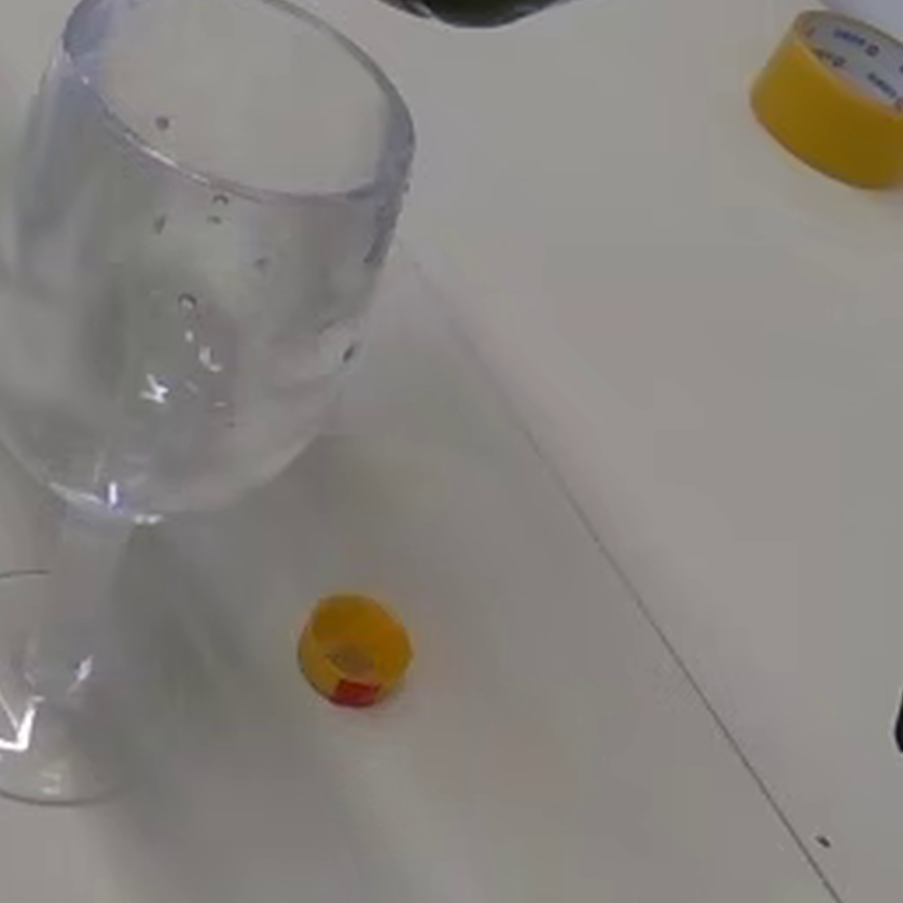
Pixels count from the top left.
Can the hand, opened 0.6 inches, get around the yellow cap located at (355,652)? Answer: no
